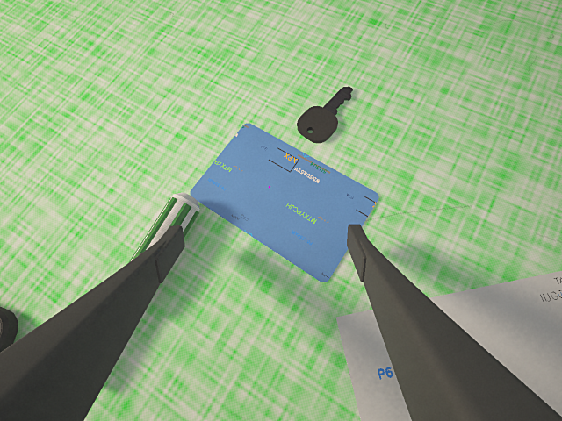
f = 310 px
How much more must the gripper move forward for its fingers to be level with the key, in cm? Leave out the unit.
5.5
Need to align with pixel column 69, row 15: what's my horizontal and vertical correction, in cm?
14.5 left, 11.0 up
Robot, how far forward along the gripper's axis is the card from your fingertips, in cm? Leave out the unit.
2.6
how much to nudge the hand left or right for the key
(in cm)
3.0 right
To point the jaws dead-on at the card, how much should they move horizontally and vertically in the gripper's frame, in cm?
0.9 right, 0.8 up
